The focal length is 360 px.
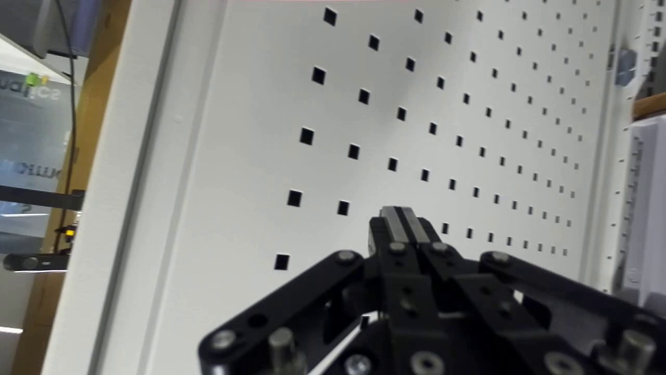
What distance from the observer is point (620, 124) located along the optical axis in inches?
21.43

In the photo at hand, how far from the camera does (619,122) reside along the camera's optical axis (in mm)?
544

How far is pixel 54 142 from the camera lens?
2809mm

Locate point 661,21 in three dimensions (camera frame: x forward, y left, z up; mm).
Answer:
(576, -537, 267)

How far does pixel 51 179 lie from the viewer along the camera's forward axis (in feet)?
9.182

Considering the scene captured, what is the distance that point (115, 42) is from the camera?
263.0 centimetres

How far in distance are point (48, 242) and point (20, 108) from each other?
1101mm

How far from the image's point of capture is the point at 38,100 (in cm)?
279.3

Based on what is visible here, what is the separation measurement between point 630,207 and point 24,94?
3.676 metres

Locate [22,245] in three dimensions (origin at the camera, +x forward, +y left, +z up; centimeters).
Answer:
(277.4, 237.2, -45.1)

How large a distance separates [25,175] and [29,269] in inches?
113.03

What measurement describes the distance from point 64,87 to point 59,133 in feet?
1.175

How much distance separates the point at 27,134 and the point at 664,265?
11.984 feet

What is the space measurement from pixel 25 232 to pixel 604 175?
360.1 cm

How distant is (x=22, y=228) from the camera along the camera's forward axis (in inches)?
110.12

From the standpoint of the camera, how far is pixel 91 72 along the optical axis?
2.628m

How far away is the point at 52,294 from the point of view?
245.1 cm

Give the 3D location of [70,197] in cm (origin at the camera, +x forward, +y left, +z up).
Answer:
(65.2, 47.0, -1.9)
